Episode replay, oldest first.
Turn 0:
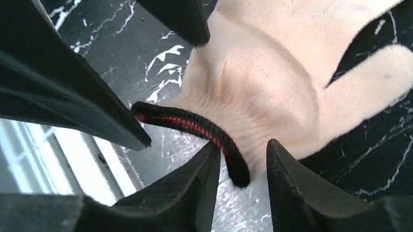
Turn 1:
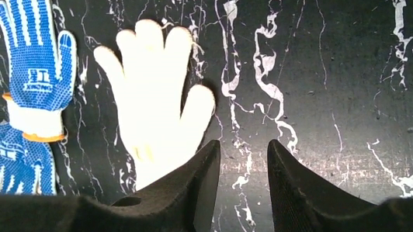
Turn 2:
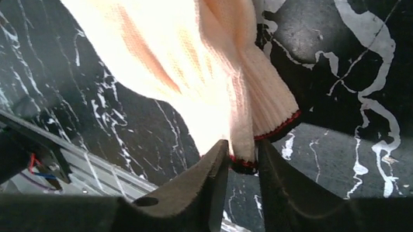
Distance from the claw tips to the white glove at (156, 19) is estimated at 7.5 cm.
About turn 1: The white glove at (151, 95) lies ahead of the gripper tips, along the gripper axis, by 15.4 cm.
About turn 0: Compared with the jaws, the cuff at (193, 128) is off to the left.
